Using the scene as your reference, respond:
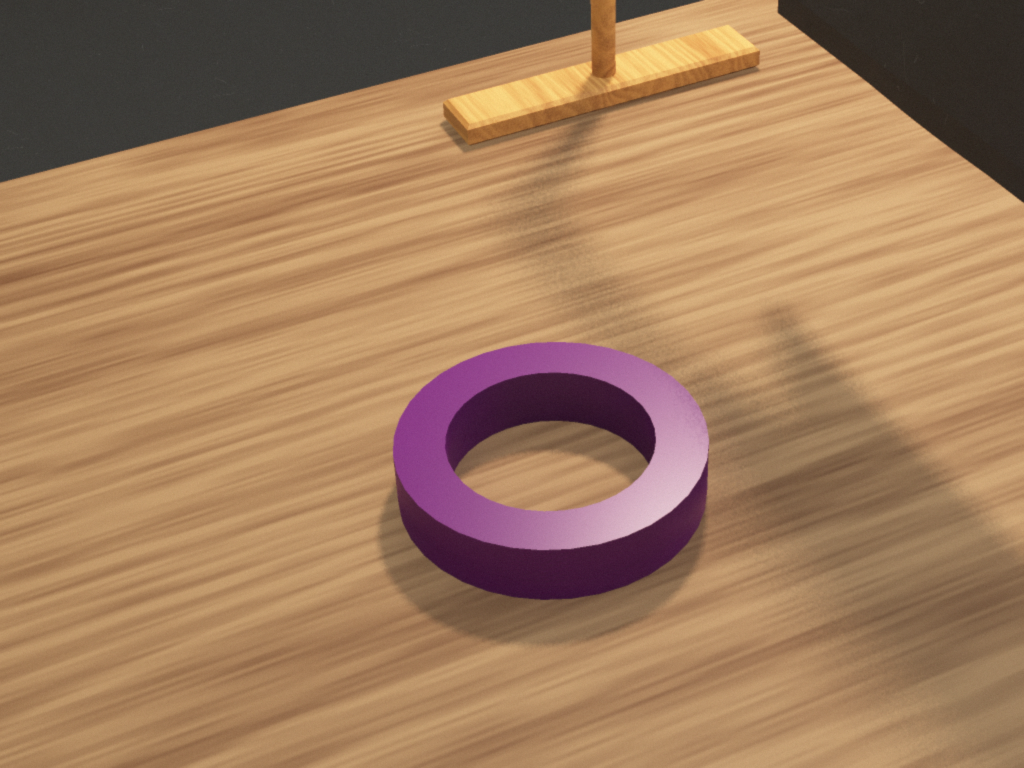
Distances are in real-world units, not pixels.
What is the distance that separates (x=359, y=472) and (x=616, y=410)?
3.91 inches

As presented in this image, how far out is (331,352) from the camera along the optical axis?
708mm

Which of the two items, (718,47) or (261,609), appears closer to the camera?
(261,609)

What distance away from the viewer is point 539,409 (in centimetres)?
66.5

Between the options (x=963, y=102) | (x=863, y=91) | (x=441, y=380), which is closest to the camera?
(x=963, y=102)

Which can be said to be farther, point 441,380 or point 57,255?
point 57,255

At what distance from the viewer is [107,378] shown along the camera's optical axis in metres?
0.70

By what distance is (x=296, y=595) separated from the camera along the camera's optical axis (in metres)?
0.60

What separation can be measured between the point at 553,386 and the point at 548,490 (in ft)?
0.14

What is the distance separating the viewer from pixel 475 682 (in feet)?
1.86

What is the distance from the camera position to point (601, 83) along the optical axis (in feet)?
2.77

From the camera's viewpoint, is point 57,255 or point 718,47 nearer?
point 57,255

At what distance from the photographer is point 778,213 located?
772 mm

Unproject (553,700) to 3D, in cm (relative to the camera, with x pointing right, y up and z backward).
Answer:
(1.3, -10.2, -56.1)

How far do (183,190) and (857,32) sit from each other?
1.115ft

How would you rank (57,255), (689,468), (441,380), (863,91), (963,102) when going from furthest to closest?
(863,91) → (57,255) → (441,380) → (689,468) → (963,102)

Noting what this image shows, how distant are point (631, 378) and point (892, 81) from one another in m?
0.15

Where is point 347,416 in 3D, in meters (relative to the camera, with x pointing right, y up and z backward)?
(-0.064, -0.013, -0.676)

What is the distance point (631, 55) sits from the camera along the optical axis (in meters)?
0.87

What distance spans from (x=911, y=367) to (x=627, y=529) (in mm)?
164

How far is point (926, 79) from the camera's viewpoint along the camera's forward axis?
582 mm

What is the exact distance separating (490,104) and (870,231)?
19.6cm

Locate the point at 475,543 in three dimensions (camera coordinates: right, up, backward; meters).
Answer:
(-0.012, -0.054, -0.587)
